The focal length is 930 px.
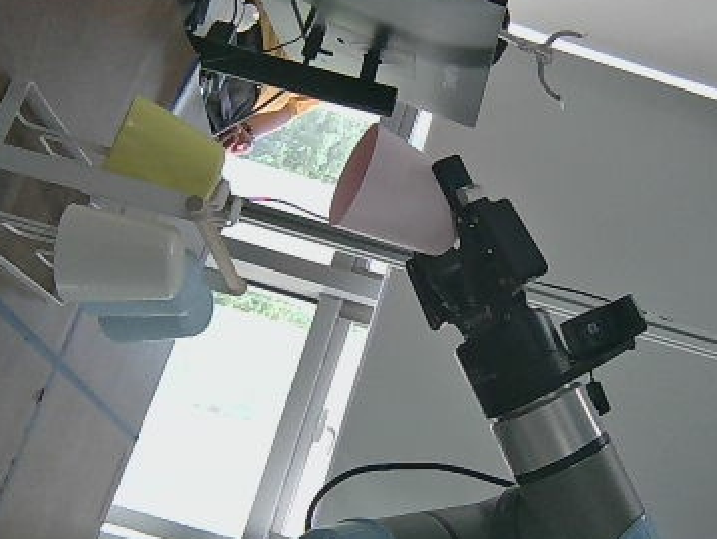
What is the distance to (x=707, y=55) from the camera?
9.078 ft

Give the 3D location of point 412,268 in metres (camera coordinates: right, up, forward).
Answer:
(0.042, 0.001, 0.718)

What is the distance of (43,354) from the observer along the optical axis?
0.954m

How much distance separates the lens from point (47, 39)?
31.31 inches

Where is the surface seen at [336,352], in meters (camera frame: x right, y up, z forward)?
(-0.068, -0.258, 2.894)

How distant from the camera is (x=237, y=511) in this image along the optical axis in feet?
9.032

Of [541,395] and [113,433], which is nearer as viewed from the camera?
[541,395]

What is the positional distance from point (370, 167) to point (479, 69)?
628mm

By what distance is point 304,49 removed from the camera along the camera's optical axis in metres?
1.343

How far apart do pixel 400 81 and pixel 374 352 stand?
1.374 metres

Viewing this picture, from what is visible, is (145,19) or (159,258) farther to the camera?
(145,19)

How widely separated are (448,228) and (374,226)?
0.053 meters

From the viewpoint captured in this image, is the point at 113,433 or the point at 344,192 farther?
the point at 113,433

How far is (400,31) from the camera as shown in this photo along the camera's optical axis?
118.4 cm

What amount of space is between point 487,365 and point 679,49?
2413 millimetres

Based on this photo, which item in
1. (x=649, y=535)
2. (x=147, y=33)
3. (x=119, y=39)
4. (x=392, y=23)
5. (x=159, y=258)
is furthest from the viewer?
(x=392, y=23)

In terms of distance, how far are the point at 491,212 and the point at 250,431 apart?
2273mm

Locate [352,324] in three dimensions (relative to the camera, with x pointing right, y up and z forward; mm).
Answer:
(-18, -173, 2924)

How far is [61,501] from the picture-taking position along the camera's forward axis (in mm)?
1117

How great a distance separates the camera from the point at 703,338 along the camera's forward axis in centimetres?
141.5

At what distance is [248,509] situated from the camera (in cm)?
275.4

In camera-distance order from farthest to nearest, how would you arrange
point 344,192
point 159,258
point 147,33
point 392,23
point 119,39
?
point 392,23 > point 147,33 > point 119,39 > point 159,258 > point 344,192

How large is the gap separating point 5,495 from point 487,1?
71.9cm
